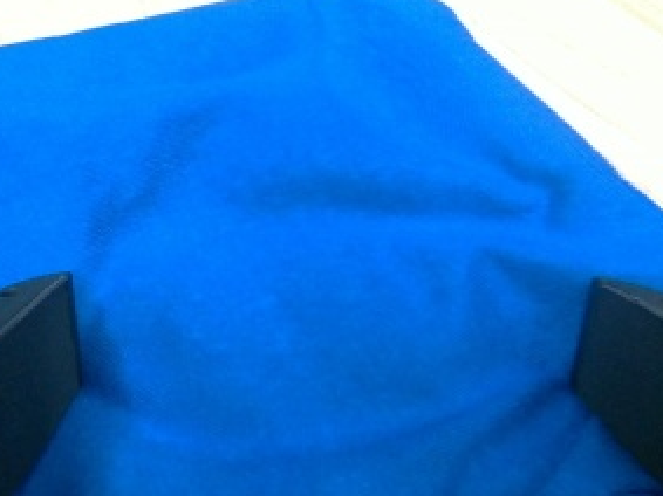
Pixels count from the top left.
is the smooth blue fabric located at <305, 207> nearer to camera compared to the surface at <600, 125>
Yep.
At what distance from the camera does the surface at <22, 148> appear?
~93 mm.
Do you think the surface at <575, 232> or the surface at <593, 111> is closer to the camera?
The surface at <575, 232>.
